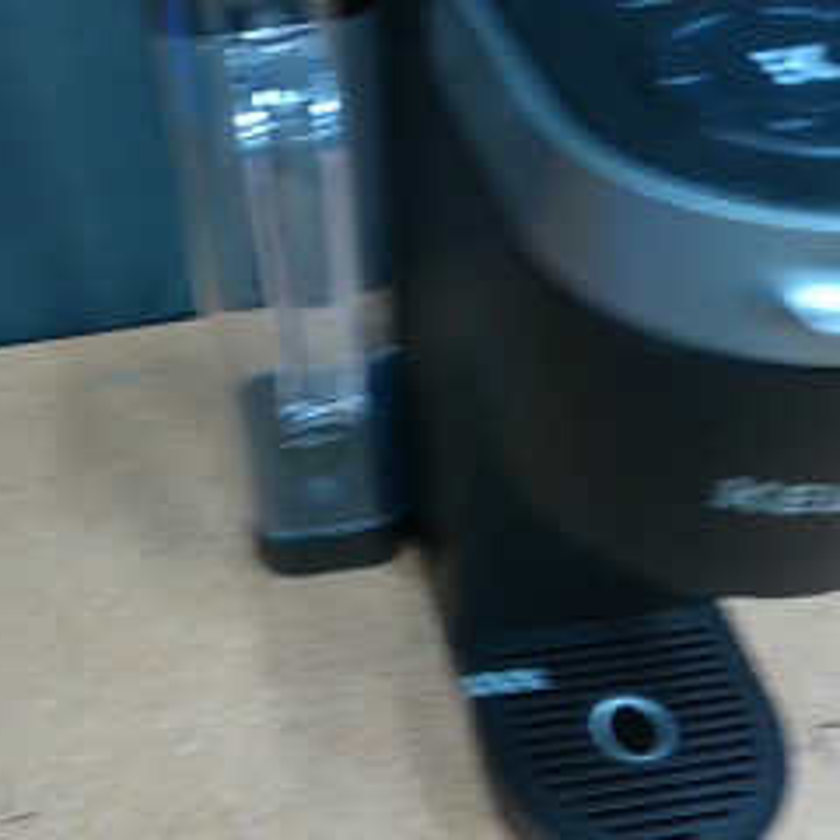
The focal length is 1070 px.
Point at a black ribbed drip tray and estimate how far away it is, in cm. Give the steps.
Position in the image: (628, 726)
Edges: (486, 755), (770, 715)
Apparent size = √((770 − 486)² + (755 − 715)²) = 287 px
Real size ≈ 11.3 cm
Depth = focal length × real size / apparent size = 1070 × 11.3 / 287 = 42.1 cm
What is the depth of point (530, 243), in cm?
24.8
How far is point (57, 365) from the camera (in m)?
0.643
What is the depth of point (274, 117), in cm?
31.3
